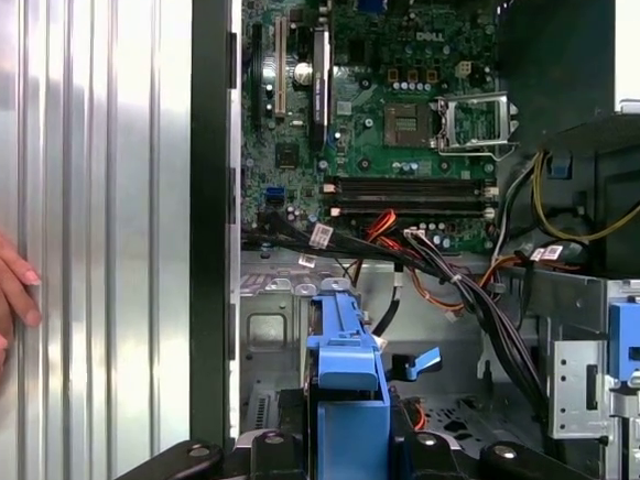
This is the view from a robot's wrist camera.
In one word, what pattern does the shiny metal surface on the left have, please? Stripes
If I'm looking through this camera, how far away is the spot at pixel [429, 7]? about 403 mm
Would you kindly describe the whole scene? An open desktop computer case is seen from above, with its motherboard, memory slots and bundles of cables exposed. A blue and black gripper reaches in from the bottom of the view. On the left, a person's fingers rest near a ridged, shiny metal surface.
When you look at this photo, can you tell me which of the two, the spot at pixel [257, 188] or the point seen at [348, 370], is positioned farther away from the camera that took it? the spot at pixel [257, 188]
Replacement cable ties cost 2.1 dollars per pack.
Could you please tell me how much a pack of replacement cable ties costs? 2.1 dollars per pack
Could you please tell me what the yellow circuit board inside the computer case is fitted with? The circuit board is actually green, and it is fitted with slots, chips and a processor socket.
Is the spot at pixel [325, 429] nearer the camera than the spot at pixel [386, 133], or is it the reverse? the spot at pixel [325, 429]
How far back from the lens is the spot at pixel [278, 348]? about 410 mm
